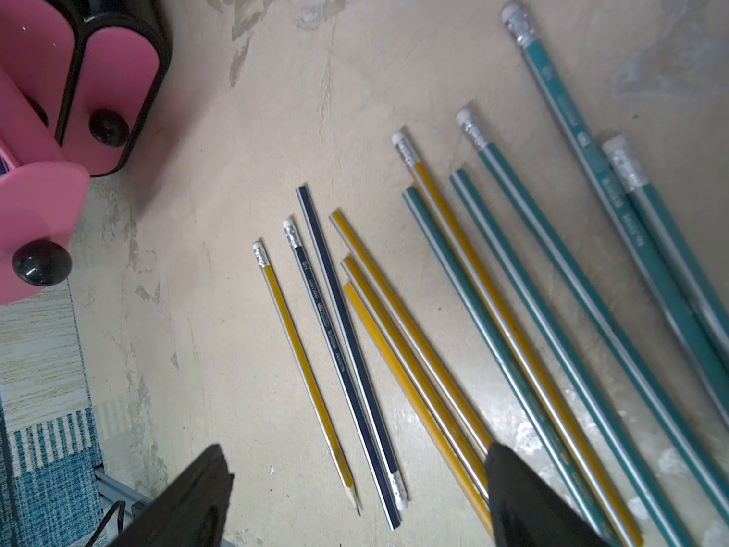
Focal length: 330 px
Centering the tool tip on the knob located at [40, 260] calls for a sideways translation of 21.9 cm left.
Counting only the direction the gripper points, the knob located at [40, 260] is ahead of the jaw tips by 14.1 cm.
